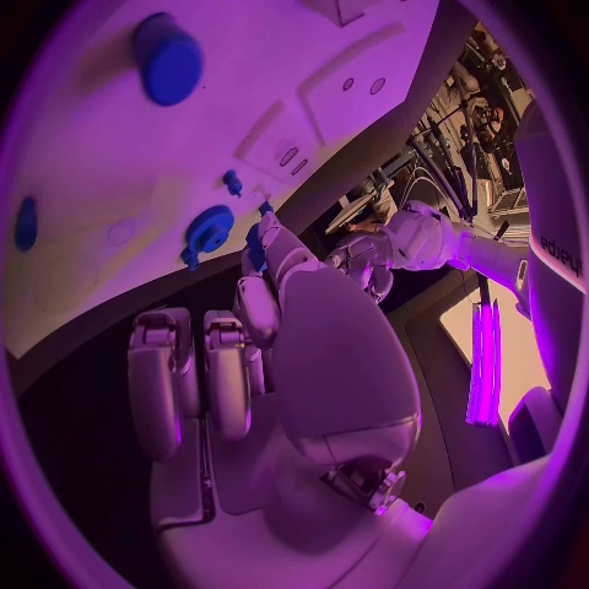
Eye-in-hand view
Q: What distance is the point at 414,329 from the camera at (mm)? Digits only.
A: 1885
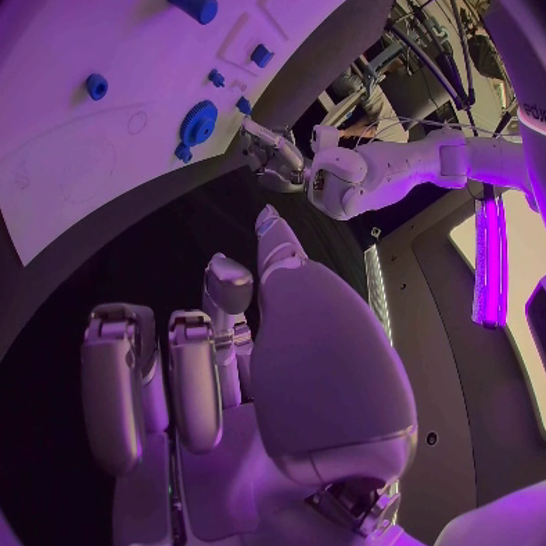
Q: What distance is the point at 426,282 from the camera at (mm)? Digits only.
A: 1572
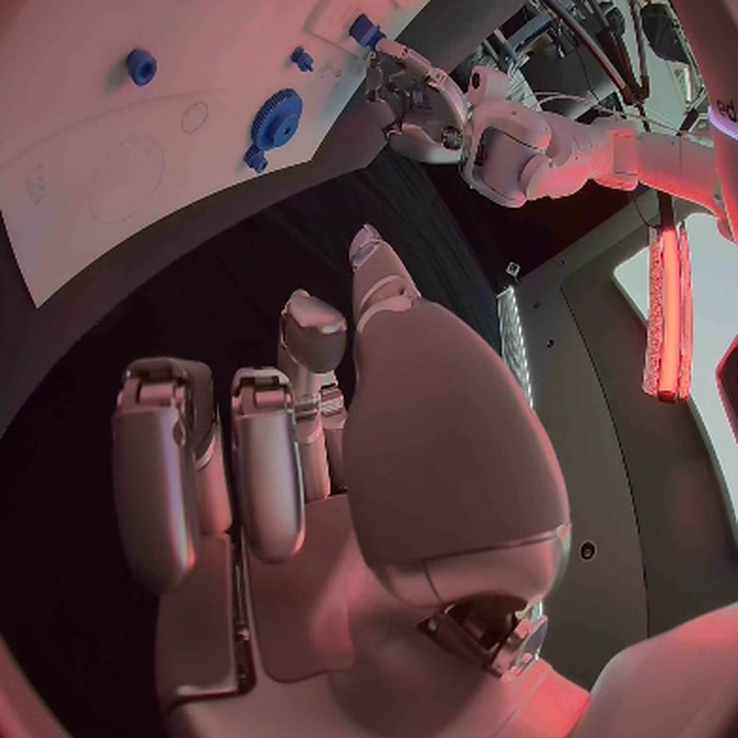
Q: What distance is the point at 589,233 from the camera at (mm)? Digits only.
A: 1926
